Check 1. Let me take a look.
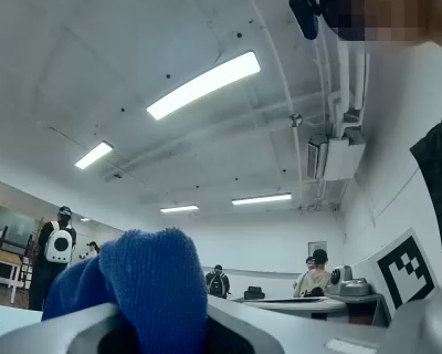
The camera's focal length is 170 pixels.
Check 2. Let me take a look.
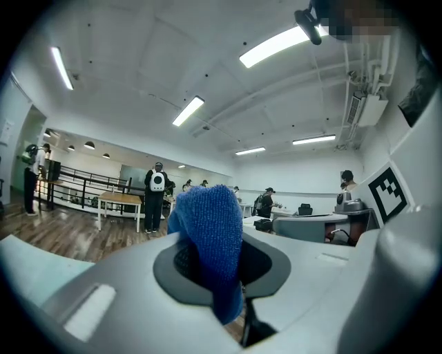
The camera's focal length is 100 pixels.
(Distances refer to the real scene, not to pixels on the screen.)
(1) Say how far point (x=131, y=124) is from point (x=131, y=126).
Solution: approximately 0.1 m
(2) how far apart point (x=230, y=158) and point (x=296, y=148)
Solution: approximately 3.3 m
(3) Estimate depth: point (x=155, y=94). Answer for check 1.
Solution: approximately 2.4 m
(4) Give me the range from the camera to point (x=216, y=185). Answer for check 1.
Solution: approximately 4.3 m
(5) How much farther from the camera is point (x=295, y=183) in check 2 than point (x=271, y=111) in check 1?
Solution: 1.0 m
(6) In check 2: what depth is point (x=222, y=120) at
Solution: approximately 3.0 m
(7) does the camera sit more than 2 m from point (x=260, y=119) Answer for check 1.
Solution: yes
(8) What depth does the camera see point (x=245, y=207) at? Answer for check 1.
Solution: approximately 5.0 m
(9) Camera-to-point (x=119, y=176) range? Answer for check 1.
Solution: approximately 3.0 m
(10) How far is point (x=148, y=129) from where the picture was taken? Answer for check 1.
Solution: approximately 2.9 m
